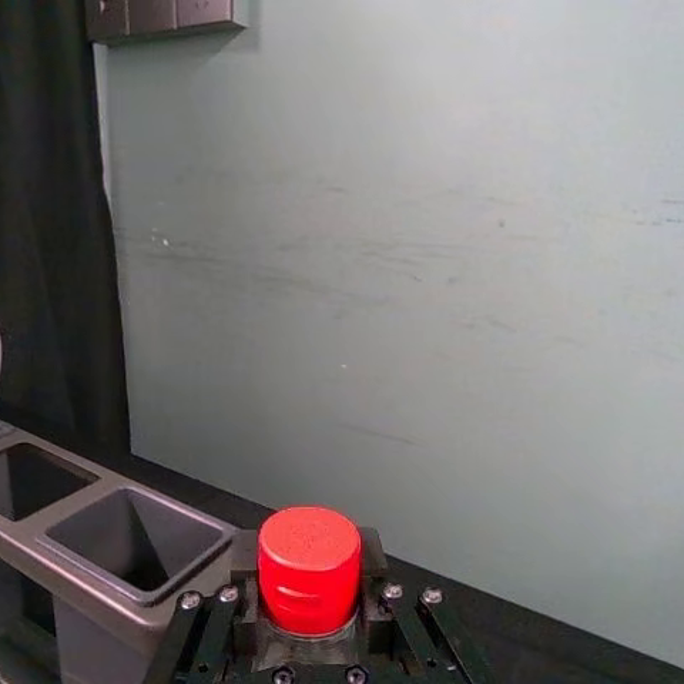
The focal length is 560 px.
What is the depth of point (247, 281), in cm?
81.9
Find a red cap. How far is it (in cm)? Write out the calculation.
Position in the image: (314, 599)
Endpoints: (309, 508), (309, 634)
Span in the image = 634 − 508 = 126 px
True span ≈ 2.9 cm
Distance from the camera = focal length × true span / span in the image = 560 × 2.9 / 126 = 12.9 cm
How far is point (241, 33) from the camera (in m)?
0.724
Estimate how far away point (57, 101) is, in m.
0.833
